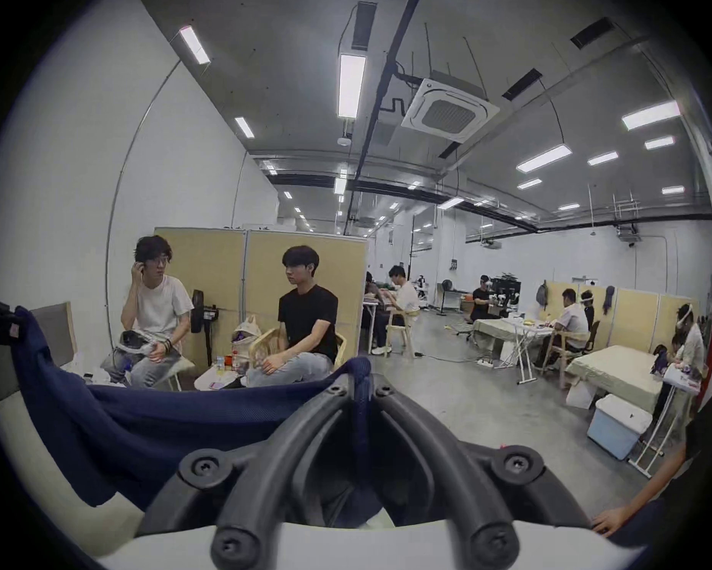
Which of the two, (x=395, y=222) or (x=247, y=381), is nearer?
(x=247, y=381)

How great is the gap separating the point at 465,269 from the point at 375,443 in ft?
27.03

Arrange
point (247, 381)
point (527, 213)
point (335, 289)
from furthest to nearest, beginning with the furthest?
point (527, 213), point (335, 289), point (247, 381)

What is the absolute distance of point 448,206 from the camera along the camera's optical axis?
6.14 m

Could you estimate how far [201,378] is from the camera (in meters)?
1.18

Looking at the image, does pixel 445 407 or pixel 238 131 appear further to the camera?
pixel 238 131

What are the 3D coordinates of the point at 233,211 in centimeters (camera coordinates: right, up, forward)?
(-204.1, 122.0, 313.5)

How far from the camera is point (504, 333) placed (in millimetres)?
2787

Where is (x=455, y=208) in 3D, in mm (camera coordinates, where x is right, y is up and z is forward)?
(3547, 2736, 6964)

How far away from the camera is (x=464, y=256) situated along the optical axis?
724.8cm

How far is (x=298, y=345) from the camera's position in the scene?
1.11m

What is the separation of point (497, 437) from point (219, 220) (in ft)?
13.44

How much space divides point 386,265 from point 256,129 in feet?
20.11

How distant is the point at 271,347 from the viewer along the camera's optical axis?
4.433ft

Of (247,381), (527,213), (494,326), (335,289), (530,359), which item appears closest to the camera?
(247,381)

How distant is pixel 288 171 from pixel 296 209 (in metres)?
1.31

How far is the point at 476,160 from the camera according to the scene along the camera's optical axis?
5.29 meters

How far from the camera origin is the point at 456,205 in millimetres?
6584

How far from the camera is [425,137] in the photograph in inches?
211.97

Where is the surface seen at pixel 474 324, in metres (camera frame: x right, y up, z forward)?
(2.140, -0.707, 3.517)

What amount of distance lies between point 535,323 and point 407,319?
1750mm

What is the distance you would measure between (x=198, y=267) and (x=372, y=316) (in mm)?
2199

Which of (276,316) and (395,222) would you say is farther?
(395,222)
